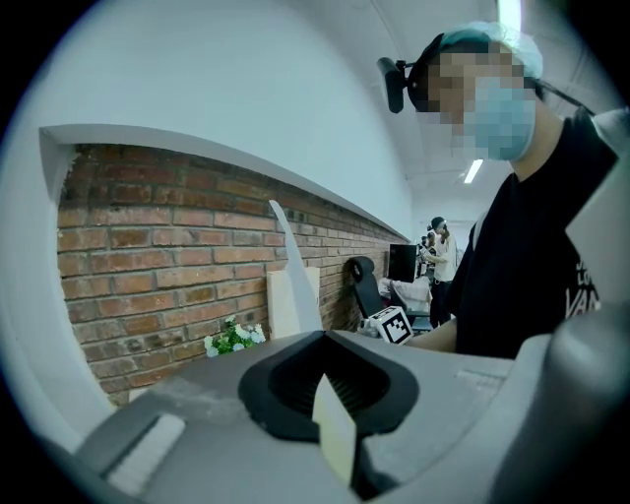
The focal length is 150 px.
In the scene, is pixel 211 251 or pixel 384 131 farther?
pixel 384 131

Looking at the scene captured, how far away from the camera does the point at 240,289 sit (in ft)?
1.566

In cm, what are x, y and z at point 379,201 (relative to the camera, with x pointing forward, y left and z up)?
(117.4, -51.5, 46.6)

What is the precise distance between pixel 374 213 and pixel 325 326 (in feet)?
2.911

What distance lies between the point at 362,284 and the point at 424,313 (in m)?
0.659

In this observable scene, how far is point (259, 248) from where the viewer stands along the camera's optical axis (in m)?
0.530

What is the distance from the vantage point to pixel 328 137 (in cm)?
56.3

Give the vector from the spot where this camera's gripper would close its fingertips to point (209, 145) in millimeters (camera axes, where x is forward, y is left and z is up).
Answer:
(145, 267, 315)

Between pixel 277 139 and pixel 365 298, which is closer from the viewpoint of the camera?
pixel 277 139

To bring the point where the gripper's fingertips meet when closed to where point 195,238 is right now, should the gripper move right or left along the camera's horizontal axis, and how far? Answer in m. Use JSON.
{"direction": "left", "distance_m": 0.365}

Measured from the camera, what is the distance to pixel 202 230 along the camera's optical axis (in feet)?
1.216

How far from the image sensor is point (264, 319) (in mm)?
554

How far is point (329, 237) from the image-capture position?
87.6 cm

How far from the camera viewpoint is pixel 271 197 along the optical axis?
1.803ft

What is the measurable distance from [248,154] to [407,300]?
188.9 centimetres

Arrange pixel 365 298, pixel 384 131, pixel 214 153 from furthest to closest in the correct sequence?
pixel 384 131, pixel 365 298, pixel 214 153

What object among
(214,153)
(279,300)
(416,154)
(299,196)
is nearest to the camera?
(214,153)

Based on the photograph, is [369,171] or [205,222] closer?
[205,222]

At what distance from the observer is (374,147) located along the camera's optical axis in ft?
3.431

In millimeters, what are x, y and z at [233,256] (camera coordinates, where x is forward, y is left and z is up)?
(455, 283, -2)

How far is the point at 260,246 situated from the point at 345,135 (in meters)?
0.731

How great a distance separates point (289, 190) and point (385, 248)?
1673 millimetres

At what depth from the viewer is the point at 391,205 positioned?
1522mm

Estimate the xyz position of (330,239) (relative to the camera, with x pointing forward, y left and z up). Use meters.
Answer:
(0.888, -0.068, 0.097)

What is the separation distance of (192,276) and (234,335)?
217 mm

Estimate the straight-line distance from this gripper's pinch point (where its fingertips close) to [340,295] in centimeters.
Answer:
94.6

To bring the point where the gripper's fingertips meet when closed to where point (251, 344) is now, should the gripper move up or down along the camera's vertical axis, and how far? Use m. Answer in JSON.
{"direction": "down", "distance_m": 0.206}
